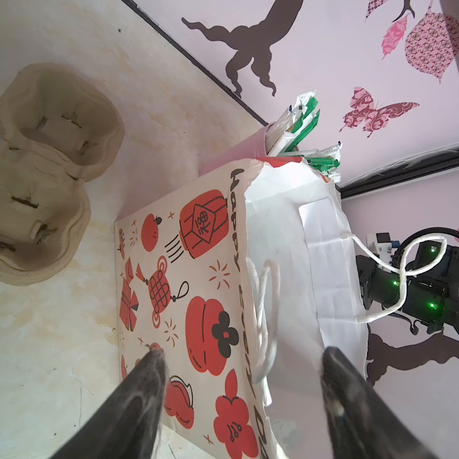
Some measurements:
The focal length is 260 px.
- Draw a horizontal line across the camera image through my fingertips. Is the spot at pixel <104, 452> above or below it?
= below
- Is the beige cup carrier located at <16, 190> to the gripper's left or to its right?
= left
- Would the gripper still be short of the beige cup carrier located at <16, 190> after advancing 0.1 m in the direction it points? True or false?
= true
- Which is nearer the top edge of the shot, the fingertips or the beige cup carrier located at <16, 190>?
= the beige cup carrier located at <16, 190>
